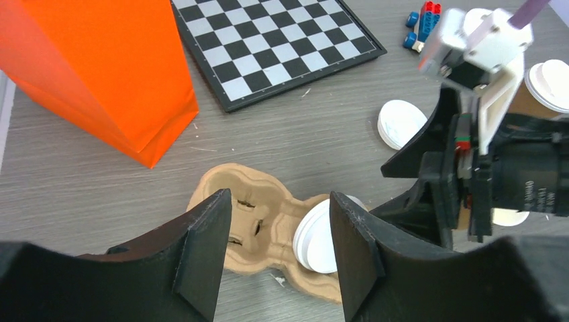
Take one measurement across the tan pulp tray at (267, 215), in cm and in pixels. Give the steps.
Real span ≈ 8.9 cm
Opposite edges: (258, 271), (286, 189)
Span in pixels = √((286 - 258)² + (271 - 189)²) = 87 px
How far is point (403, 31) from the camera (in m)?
0.58
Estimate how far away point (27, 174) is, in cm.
36.6
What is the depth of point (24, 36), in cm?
20.9
